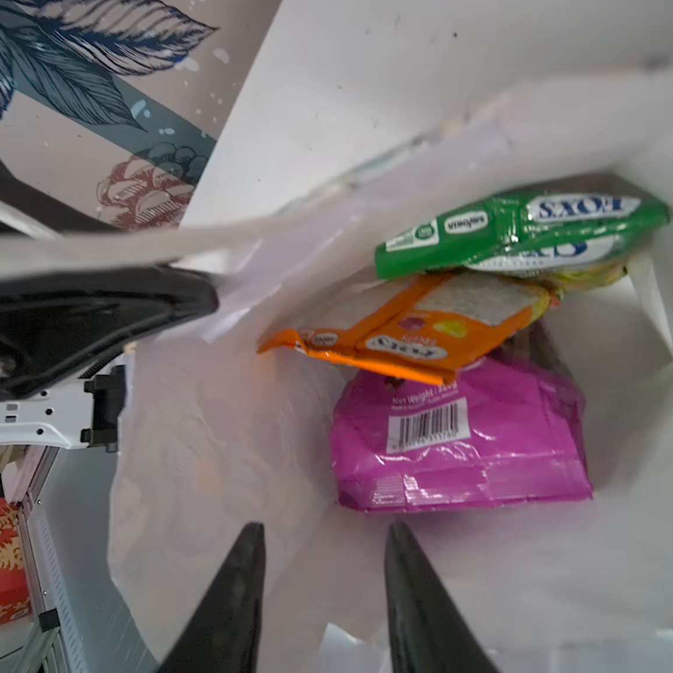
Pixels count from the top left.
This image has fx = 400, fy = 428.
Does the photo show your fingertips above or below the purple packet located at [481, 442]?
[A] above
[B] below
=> B
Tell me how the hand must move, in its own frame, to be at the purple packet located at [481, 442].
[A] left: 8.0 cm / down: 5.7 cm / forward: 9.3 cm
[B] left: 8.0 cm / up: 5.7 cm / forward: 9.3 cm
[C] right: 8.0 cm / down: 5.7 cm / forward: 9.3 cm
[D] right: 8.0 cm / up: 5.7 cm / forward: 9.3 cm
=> C
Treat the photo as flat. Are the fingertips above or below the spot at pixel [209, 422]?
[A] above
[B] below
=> B
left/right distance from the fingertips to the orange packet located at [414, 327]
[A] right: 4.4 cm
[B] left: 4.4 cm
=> A
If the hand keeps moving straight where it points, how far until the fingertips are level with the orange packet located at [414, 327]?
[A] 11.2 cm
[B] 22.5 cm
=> A
